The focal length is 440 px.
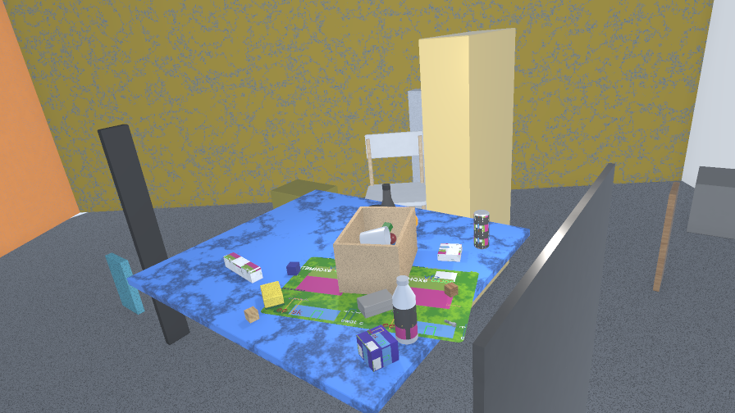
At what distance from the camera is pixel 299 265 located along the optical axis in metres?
1.54

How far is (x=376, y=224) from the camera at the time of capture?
159.1 cm

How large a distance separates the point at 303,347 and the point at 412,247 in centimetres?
51.6

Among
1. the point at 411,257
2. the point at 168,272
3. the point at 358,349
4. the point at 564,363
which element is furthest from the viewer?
the point at 168,272

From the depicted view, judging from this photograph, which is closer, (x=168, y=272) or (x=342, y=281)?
(x=342, y=281)

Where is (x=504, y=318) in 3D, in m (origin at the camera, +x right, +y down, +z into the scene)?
(0.233, 0.191, 0.751)

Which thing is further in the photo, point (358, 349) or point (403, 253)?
point (403, 253)

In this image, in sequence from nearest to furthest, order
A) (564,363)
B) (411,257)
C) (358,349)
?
(358,349)
(564,363)
(411,257)

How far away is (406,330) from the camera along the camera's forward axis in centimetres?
111.8

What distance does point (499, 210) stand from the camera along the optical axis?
2697 mm

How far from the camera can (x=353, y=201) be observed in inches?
83.28

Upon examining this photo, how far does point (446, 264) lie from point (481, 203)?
1040 mm

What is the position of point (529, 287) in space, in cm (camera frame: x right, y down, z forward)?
(30.9, 15.4, 84.1)

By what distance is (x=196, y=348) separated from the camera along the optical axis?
2469 millimetres

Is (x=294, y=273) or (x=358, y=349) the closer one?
(x=358, y=349)

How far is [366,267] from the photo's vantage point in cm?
132.9

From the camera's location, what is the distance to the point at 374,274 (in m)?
1.33

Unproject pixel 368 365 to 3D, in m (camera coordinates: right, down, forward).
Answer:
(0.003, 0.385, 1.070)

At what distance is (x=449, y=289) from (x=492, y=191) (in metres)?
1.38

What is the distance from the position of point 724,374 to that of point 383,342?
6.014 ft

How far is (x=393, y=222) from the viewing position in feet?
5.15

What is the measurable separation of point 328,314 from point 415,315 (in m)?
0.29

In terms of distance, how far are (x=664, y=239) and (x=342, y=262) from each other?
203.4cm
